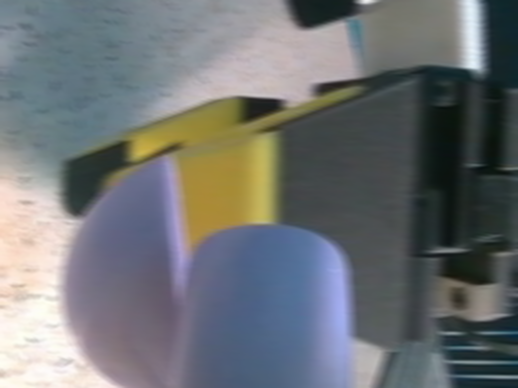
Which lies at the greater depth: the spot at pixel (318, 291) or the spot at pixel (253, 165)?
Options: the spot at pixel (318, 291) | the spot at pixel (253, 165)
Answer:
the spot at pixel (253, 165)
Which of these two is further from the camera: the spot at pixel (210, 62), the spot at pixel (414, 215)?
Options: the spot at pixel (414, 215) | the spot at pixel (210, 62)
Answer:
the spot at pixel (210, 62)
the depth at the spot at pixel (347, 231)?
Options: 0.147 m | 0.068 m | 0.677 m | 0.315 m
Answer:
0.147 m
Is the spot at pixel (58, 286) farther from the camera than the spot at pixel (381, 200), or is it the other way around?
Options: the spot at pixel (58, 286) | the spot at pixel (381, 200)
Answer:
the spot at pixel (58, 286)
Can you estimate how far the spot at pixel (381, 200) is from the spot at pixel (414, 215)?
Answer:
0.011 m
